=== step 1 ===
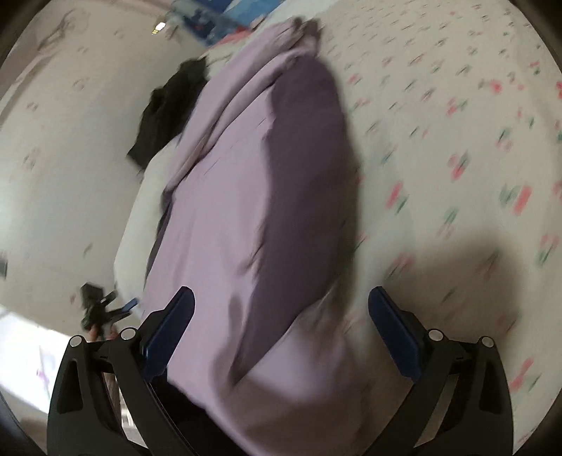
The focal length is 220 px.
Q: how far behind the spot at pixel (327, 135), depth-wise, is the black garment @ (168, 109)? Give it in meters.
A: 0.474 metres
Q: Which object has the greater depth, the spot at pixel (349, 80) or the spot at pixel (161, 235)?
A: The spot at pixel (161, 235)
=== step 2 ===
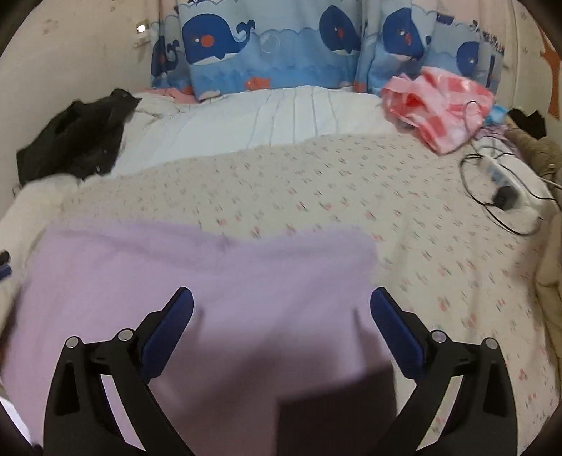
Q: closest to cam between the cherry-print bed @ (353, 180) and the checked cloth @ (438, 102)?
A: The cherry-print bed
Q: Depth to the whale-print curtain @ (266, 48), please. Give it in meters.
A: 0.616 metres
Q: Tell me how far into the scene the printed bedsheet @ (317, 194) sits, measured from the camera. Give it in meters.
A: 0.338 metres
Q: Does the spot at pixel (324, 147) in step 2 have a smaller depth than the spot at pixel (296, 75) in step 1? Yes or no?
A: No
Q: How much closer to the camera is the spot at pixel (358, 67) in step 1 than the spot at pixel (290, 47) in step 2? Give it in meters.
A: 0.410 metres
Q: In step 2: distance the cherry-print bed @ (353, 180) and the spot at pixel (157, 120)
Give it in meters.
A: 0.710 metres
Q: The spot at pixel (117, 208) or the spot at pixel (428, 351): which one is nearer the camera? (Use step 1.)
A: The spot at pixel (428, 351)
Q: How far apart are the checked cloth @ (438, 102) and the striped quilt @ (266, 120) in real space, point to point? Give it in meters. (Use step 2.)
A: 0.494 metres
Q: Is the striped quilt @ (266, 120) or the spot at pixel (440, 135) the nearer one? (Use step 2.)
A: The spot at pixel (440, 135)
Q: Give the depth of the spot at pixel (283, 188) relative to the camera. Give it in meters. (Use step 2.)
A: 0.357 metres
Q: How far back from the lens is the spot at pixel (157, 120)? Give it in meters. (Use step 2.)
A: 0.639 metres
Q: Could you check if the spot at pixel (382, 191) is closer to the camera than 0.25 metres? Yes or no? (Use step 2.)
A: No
